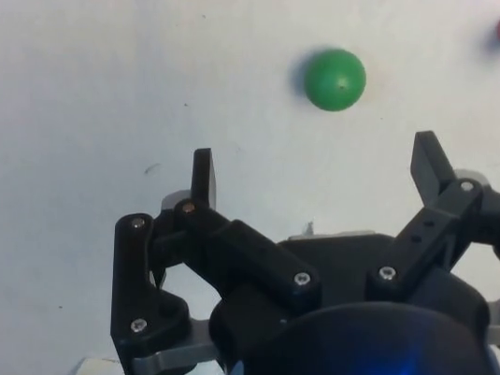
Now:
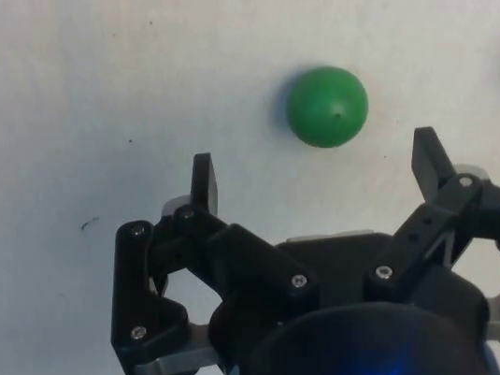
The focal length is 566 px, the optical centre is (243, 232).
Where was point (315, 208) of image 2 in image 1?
[326, 158]
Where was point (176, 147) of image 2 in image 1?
[219, 110]
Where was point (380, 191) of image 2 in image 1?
[378, 146]
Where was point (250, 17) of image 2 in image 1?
[277, 12]
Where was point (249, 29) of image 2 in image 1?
[276, 21]
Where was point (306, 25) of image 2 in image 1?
[319, 18]
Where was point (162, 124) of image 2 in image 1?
[209, 92]
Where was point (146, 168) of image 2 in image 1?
[196, 126]
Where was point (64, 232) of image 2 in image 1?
[133, 175]
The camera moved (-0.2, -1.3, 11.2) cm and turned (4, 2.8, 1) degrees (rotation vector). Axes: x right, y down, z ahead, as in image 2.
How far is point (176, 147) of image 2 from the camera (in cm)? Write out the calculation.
In image 1: (219, 110)
Lens distortion: small
Without the rotation = (219, 110) rotated by (-4, -2.8, -1) degrees = (190, 151)
Disparity in x = 190 - 176 = 14 px
Pixels from centre = 190 - 243 = -53 px
Depth = (focal length * move right - pixels from centre * move ahead) / disparity = (566 * (-0.2) - (-53) * 11.2) / 14 = (-113.2 - (-593.6)) / 14 = 480.4 / 14 = 34.3 cm
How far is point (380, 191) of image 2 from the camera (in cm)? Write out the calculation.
In image 1: (378, 146)
Lens distortion: small
Without the rotation = (378, 146) rotated by (-4, -2.8, -1) degrees = (347, 185)
Disparity in x = 347 - 380 = -33 px
Pixels from centre = 347 - 243 = 104 px
Depth = (focal length * move right - pixels from centre * move ahead) / disparity = (566 * (-0.2) - 104 * 11.2) / (-33) = (-113.2 - 1164.8) / (-33) = -1278 / (-33) = 38.7 cm
